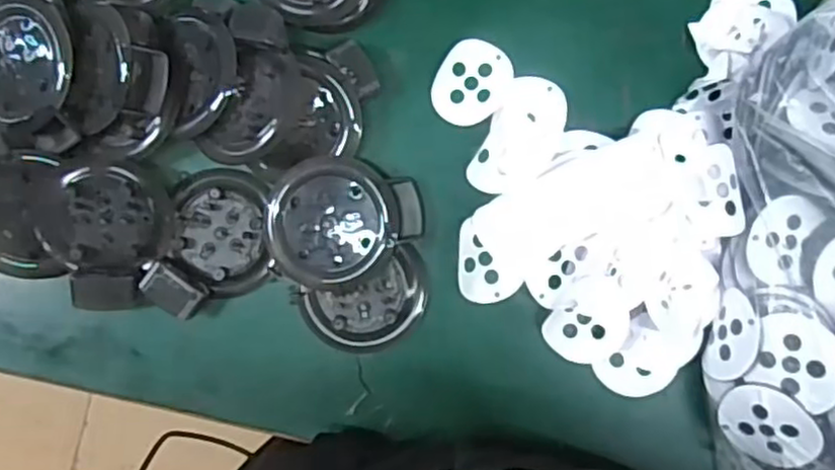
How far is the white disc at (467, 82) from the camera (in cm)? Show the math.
Edge pixels: (491, 43), (449, 123)
True span ≈ 6.4 cm
Span in pixels = √((491 − 449)² + (123 − 43)²) = 90 px
Focal length ≈ 700 px
Depth = focal length × true span ÷ span in pixels = 700 × 6.4 ÷ 90 = 49.8 cm
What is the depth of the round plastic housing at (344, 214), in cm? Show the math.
Edge pixels: (265, 222), (423, 222)
True span ≈ 11.1 cm
Span in pixels = 423 − 265 = 158 px
Depth = focal length × true span ÷ span in pixels = 700 × 11.1 ÷ 158 = 49.2 cm
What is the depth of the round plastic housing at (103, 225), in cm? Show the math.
Edge pixels: (103, 160), (103, 311)
True span ≈ 10.5 cm
Span in pixels = 311 − 160 = 151 px
Depth = focal length × true span ÷ span in pixels = 700 × 10.5 ÷ 151 = 48.7 cm
